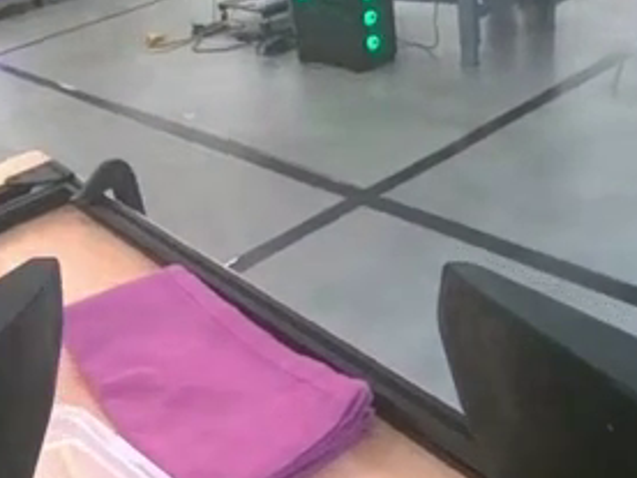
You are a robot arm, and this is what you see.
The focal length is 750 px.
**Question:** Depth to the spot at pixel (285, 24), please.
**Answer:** Roughly 3.98 m.

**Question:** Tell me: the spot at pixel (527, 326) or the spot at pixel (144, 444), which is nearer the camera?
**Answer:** The spot at pixel (527, 326).

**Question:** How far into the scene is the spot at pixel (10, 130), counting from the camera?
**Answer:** Roughly 3.47 m.

